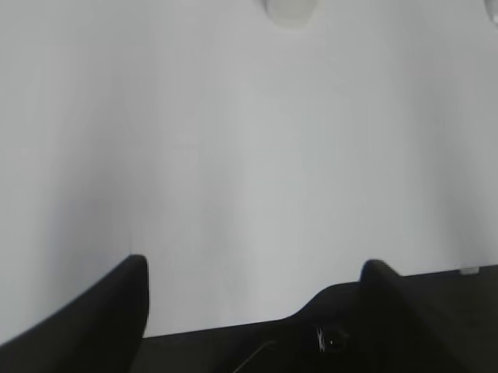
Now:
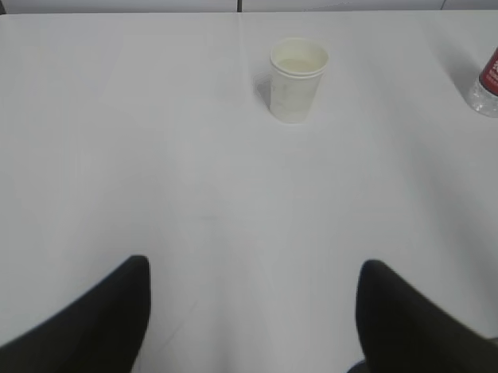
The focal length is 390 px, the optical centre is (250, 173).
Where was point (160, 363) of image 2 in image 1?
[152, 285]
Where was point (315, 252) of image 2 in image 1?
[300, 186]
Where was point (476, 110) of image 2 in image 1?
[495, 23]
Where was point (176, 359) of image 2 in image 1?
[166, 282]
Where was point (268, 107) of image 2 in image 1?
[265, 7]
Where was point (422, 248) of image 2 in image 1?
[403, 185]
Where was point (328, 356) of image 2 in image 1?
[300, 283]
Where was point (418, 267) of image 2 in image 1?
[395, 204]
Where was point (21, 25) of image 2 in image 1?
out of view
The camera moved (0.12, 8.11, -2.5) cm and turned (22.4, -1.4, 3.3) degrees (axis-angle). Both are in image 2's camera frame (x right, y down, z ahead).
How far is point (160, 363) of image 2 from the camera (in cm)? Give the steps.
In image 1: (152, 285)
Lens distortion: small
With the camera's turn undone = (152, 285) rotated by (-22.4, 1.4, -3.3) degrees = (154, 488)
Parallax in y = 488 - 363 = 125 px
Pixels from centre = 488 - 173 = 315 px
Depth = (focal length * move down - pixels from centre * move ahead) / parallax = (390 * 8.11 - 315 * (-2.5)) / 125 = (3162.9 - (-787.5)) / 125 = 3950.4 / 125 = 31.6 cm
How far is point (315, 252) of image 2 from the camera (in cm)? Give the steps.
In image 1: (300, 186)
Lens distortion: small
With the camera's turn undone = (300, 186) rotated by (-22.4, 1.4, -3.3) degrees = (321, 346)
Parallax in y = 346 - 252 = 94 px
Pixels from centre = 346 - 173 = 173 px
Depth = (focal length * move down - pixels from centre * move ahead) / parallax = (390 * 8.11 - 173 * (-2.5)) / 94 = (3162.9 - (-432.5)) / 94 = 3595.4 / 94 = 38.2 cm
